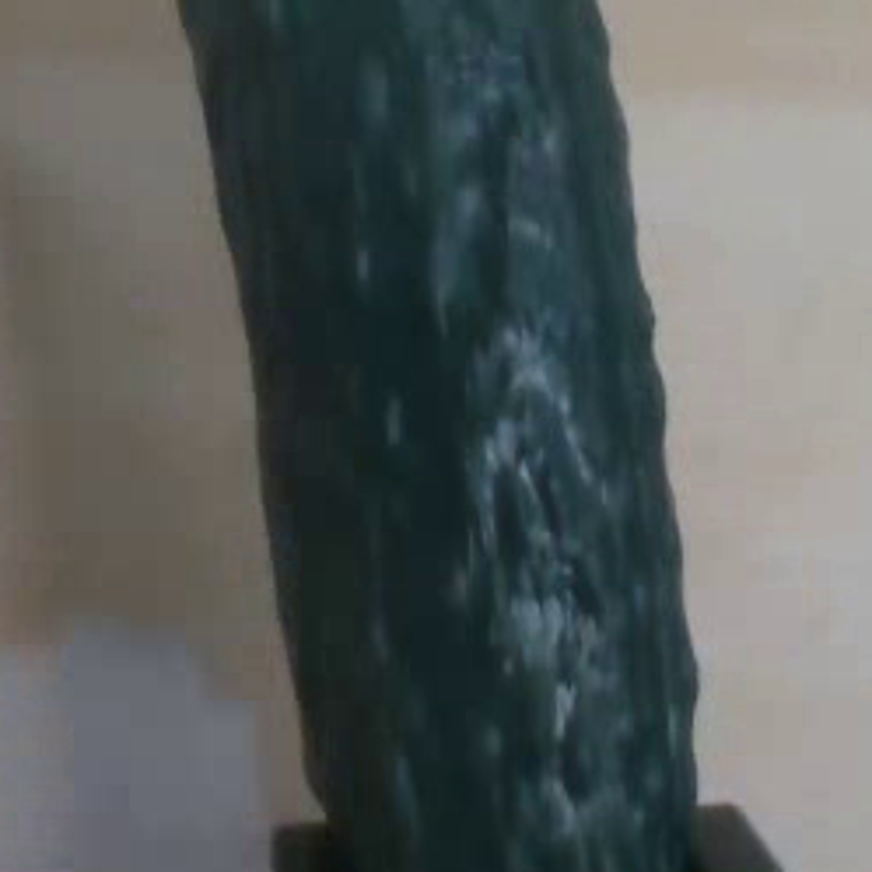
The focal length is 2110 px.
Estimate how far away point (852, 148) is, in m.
0.268
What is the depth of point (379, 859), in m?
0.168
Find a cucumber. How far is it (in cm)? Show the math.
Location: (446, 450)
Edges: (269, 535), (667, 469)
Size in pixels = √((667 - 269)² + (535 - 469)²) = 403 px
Real size ≈ 3.2 cm
Depth = focal length · real size / size in pixels = 2110 · 3.2 / 403 = 16.8 cm
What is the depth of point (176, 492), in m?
0.253
